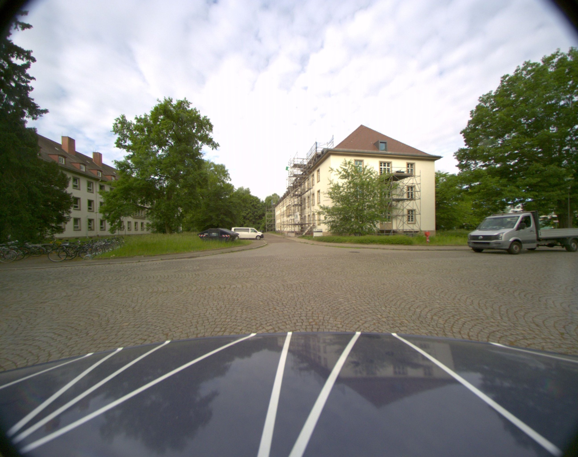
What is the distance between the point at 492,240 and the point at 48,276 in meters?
21.1

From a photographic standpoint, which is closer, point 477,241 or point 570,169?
point 477,241

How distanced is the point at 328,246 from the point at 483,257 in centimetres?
1082

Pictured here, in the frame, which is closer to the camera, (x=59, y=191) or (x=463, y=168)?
(x=59, y=191)

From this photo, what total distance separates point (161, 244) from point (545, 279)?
19.1 m

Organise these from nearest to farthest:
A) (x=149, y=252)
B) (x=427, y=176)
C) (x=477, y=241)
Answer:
1. (x=477, y=241)
2. (x=149, y=252)
3. (x=427, y=176)

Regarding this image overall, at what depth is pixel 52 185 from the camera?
19.5m

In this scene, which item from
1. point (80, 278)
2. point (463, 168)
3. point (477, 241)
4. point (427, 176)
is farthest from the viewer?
point (427, 176)

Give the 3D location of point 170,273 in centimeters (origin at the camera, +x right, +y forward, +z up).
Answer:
(-462, 782, -165)

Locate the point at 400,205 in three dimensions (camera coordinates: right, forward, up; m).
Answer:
(16.11, 29.73, 3.74)

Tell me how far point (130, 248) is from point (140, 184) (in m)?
19.3

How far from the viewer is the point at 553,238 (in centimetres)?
1129

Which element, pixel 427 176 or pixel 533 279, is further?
pixel 427 176

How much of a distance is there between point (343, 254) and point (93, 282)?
11.8 metres

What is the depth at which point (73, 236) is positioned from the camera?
3351cm

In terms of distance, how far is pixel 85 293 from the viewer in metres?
5.63

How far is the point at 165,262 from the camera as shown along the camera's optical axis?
1164cm

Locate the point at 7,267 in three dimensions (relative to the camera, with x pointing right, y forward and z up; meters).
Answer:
(-14.51, 10.42, -1.90)

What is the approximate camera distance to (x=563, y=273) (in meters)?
7.42

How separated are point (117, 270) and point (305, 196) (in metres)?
35.4

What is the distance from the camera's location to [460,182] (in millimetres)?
21418

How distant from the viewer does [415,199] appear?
26.3m

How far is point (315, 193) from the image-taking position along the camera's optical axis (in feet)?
115
